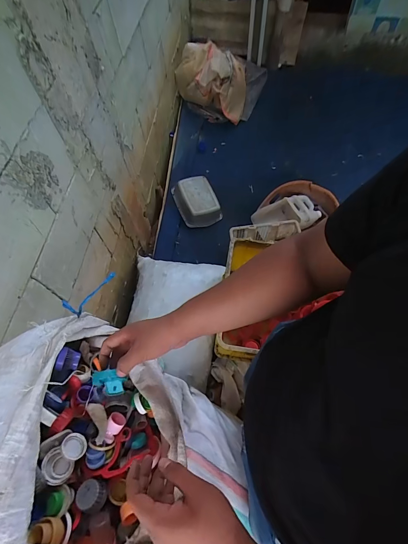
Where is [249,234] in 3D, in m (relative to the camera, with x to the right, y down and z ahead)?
(0.242, -0.199, 1.541)

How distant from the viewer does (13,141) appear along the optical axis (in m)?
0.67

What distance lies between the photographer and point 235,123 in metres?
2.20

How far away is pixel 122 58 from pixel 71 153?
721mm

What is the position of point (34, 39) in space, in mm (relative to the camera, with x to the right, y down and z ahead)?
(-420, -576, 726)

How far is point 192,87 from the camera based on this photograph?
217.2 cm

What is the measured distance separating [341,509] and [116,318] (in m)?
1.22

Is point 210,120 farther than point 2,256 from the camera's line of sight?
Yes

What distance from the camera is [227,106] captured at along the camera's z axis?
2144 millimetres

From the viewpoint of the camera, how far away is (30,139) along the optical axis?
0.73 metres

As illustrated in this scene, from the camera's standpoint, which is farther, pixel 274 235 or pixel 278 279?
pixel 274 235

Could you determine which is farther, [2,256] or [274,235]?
[274,235]

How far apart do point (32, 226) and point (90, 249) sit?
1.048 feet

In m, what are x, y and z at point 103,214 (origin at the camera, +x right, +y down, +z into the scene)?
(-0.393, -0.224, 1.143)

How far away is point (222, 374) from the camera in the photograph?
4.084 ft

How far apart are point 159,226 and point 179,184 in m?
0.29

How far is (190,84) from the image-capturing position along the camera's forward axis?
7.089ft

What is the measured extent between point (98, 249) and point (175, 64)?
1876 mm

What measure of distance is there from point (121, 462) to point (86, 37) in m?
1.25

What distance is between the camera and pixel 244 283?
463 mm

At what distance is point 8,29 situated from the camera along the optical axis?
2.129 ft

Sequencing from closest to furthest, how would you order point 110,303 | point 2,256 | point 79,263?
point 2,256 → point 79,263 → point 110,303

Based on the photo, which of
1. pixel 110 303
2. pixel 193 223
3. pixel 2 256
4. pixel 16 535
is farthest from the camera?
pixel 193 223
